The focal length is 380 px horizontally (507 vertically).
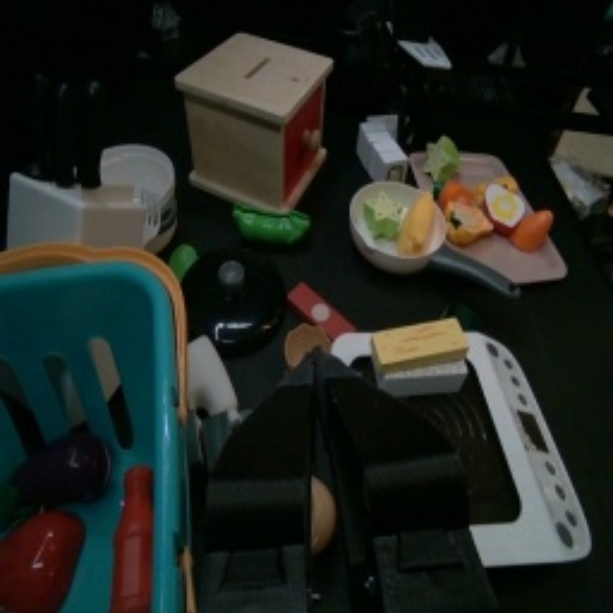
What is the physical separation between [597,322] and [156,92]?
0.779 m

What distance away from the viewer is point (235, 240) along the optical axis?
19.96 inches

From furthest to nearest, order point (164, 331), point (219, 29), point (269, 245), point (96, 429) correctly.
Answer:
1. point (219, 29)
2. point (269, 245)
3. point (96, 429)
4. point (164, 331)

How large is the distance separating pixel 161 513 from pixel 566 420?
0.391 metres

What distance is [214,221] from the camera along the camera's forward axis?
1.731 feet

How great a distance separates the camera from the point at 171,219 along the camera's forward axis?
1.555 ft

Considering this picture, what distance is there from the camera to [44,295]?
0.807 ft

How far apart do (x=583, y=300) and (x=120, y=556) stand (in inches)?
21.25

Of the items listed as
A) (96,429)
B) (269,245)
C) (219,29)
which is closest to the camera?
(96,429)

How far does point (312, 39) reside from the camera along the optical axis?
28.56 inches

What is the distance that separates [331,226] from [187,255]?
19.9 cm

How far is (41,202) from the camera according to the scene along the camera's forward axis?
0.290 m

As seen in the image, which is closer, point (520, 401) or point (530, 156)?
point (520, 401)

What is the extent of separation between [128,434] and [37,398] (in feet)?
0.220

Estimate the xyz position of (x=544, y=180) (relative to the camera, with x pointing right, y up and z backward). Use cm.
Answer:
(39.4, 16.1, -61.9)

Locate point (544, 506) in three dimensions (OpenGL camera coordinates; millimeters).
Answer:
(178, -111, -278)

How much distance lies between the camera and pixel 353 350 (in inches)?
14.29

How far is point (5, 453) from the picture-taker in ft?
0.909

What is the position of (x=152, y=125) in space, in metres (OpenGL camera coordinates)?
(-0.276, 0.245, -0.661)

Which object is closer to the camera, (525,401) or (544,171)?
(525,401)

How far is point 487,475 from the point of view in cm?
29.4

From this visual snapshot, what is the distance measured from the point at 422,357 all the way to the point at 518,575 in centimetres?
14.6
